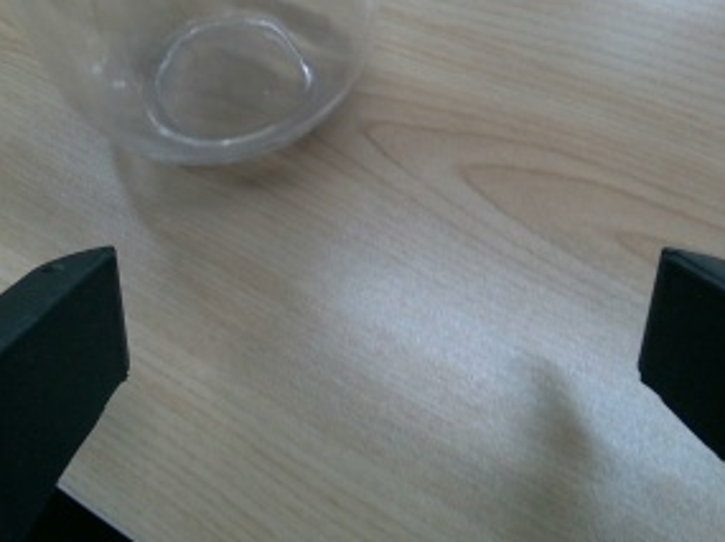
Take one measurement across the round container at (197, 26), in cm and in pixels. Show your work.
Physical size ~ 9.9 cm
Edge pixels: (34, 48), (365, 48)
Apparent size = 365 - 34 = 331 px
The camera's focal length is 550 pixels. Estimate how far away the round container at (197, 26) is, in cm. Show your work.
Distance from the camera = focal length * physical size / apparent size = 550 * 9.9 / 331 = 16.5 cm
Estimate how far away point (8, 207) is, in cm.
14.3
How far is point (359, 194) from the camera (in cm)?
14.1
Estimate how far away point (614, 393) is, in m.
0.118
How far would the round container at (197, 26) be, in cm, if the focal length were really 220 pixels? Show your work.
Distance from the camera = focal length * physical size / apparent size = 220 * 9.9 / 331 = 6.6 cm
